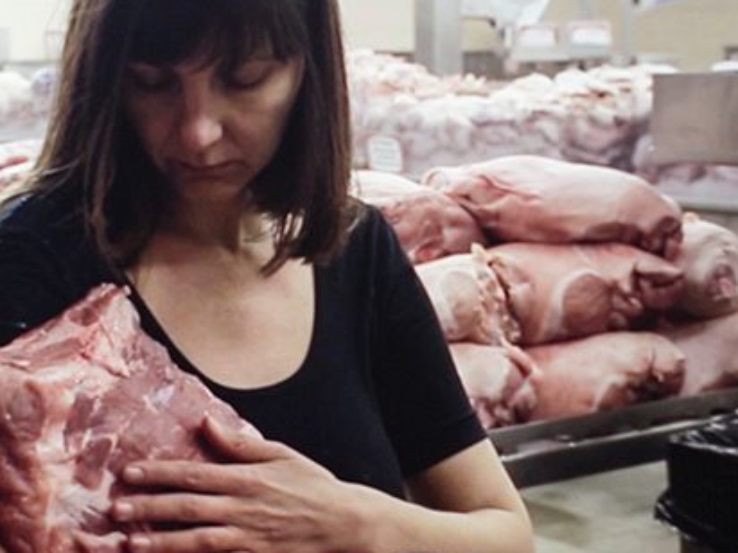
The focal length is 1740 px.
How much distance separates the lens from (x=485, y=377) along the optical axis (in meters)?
3.16

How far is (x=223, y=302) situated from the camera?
1.44 meters

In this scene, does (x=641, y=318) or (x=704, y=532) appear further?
(x=641, y=318)

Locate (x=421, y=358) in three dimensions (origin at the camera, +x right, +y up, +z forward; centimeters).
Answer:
(5, -7, 155)

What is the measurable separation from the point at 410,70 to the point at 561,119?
0.91 metres

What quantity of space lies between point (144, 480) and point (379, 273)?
13.8 inches

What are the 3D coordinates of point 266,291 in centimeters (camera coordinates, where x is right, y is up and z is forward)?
(-9, -1, 146)

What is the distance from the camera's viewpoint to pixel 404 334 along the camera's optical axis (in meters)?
1.55

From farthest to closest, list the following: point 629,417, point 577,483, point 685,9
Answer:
point 685,9
point 577,483
point 629,417

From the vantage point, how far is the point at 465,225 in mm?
3613

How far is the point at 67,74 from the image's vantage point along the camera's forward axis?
138cm

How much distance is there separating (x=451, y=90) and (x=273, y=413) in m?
4.15

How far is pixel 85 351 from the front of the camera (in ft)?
4.36

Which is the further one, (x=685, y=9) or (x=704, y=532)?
(x=685, y=9)

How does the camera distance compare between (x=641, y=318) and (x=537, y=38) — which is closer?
(x=641, y=318)

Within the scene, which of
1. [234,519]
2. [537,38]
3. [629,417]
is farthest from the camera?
[537,38]

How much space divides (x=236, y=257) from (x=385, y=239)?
17cm

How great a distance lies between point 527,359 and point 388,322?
175cm

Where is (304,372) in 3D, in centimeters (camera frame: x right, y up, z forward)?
(-5, -8, 145)

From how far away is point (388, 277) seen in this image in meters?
1.56

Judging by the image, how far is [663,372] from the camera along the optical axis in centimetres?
345

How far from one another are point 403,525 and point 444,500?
17cm

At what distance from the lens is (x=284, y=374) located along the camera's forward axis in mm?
1435
